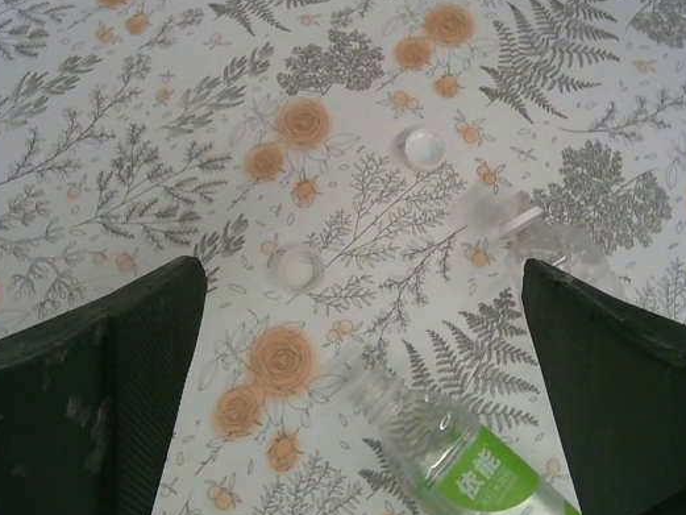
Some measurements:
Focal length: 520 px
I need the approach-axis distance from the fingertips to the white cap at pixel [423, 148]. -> 197 mm.
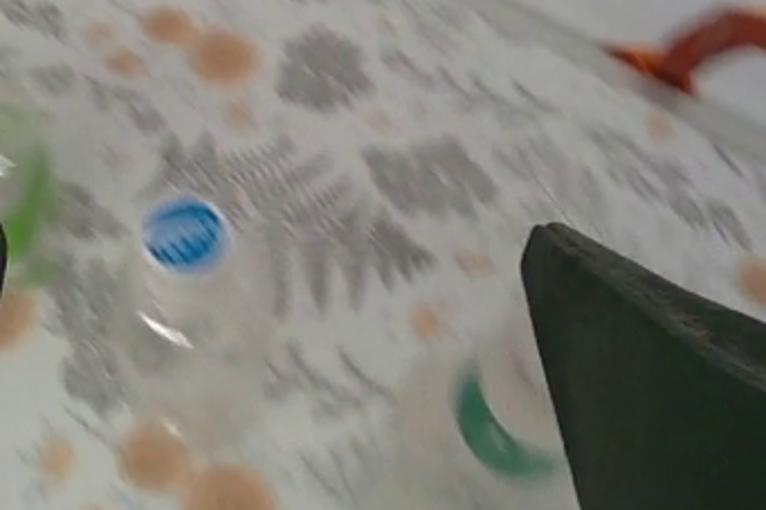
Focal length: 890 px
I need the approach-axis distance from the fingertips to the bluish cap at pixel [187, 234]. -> 71 mm.
